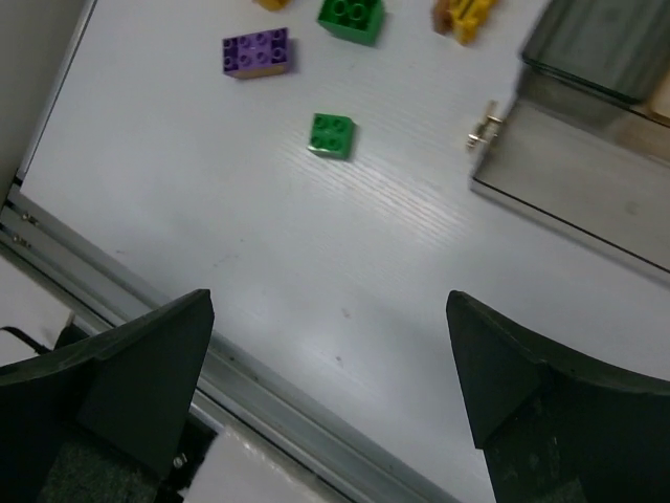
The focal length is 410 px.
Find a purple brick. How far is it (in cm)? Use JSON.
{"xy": [254, 55], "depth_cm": 35.6}
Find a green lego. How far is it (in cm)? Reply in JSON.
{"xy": [352, 20], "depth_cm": 33.5}
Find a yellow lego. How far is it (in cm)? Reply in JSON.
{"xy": [464, 26], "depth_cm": 30.1}
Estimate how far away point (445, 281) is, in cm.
33.4
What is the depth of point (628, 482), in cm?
5.9
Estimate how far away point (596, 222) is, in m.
0.304
